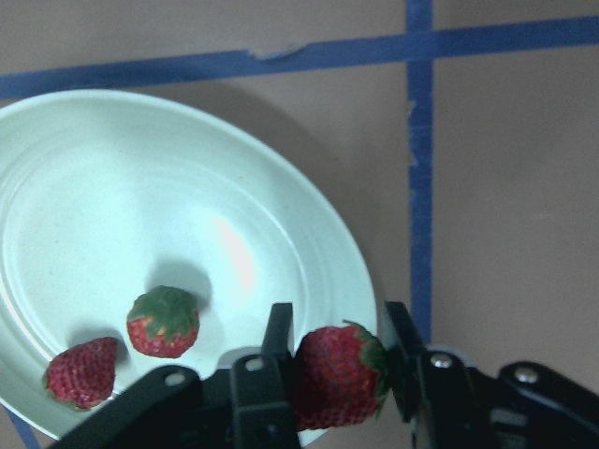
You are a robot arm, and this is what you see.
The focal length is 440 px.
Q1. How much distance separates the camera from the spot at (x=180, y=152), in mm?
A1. 184 millimeters

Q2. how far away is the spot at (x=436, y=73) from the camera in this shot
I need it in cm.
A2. 17.3 centimeters

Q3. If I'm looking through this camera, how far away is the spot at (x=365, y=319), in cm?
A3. 20.2 centimeters

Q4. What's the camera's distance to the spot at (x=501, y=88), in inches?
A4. 6.9 inches

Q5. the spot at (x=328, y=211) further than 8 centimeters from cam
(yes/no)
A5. Yes

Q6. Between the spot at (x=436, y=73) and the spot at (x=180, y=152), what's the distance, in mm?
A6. 109 millimeters

